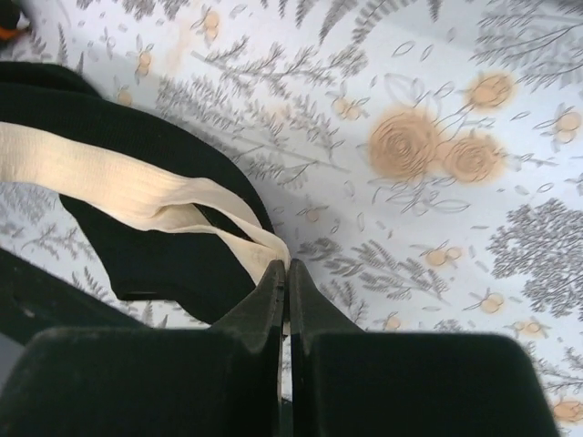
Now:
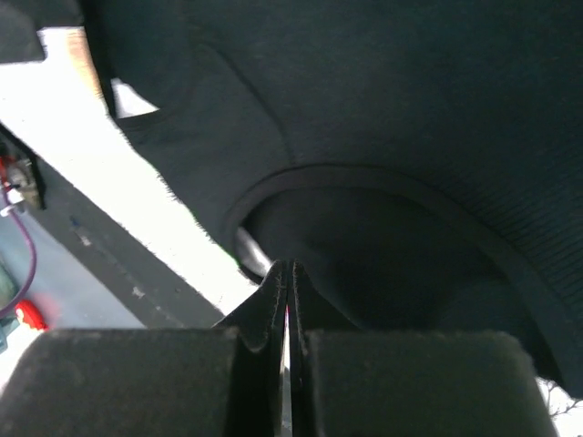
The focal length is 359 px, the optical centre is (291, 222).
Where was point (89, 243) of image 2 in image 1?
[33, 314]
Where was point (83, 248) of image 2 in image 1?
[23, 319]
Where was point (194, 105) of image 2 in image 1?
hidden
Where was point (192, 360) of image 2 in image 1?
on the gripper
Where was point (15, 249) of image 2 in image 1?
out of view
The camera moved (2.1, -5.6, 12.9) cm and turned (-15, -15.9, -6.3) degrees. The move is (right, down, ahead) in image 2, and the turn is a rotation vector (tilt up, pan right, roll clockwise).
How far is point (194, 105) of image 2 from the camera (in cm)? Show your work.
Same point in image 1: hidden, so can't triangulate
Depth by eye ≈ 16.2 cm
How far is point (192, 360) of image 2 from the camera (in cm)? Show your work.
Same point in image 1: it moves with the camera, so can't triangulate
Depth by eye ≈ 3.3 cm
